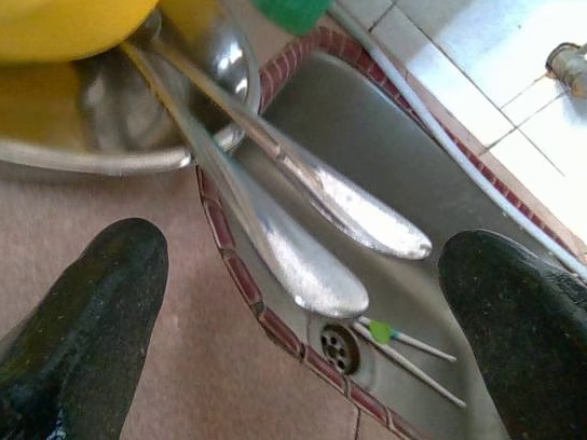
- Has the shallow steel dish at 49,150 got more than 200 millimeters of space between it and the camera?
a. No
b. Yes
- a
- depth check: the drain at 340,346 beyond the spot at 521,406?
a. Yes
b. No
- a
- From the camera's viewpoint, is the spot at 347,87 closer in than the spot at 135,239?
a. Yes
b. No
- b
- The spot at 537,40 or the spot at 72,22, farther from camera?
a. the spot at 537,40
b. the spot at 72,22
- a
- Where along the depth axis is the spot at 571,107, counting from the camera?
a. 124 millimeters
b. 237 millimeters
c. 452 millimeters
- c
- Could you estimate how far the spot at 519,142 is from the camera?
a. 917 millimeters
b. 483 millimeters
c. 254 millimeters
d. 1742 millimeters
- b
